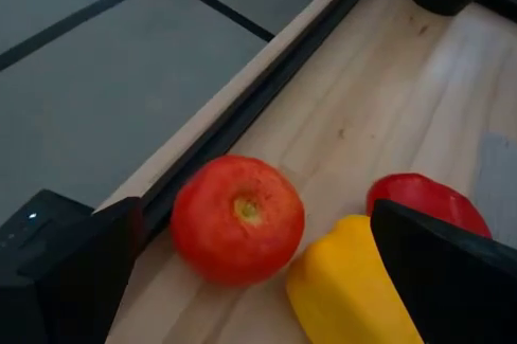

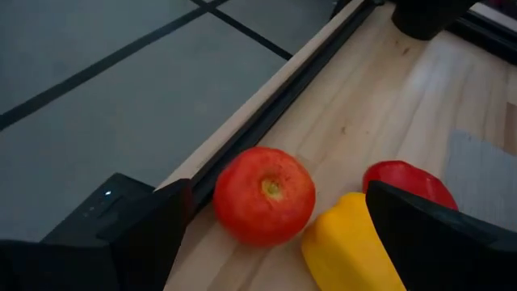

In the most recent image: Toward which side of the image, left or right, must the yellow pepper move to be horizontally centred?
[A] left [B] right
[A]
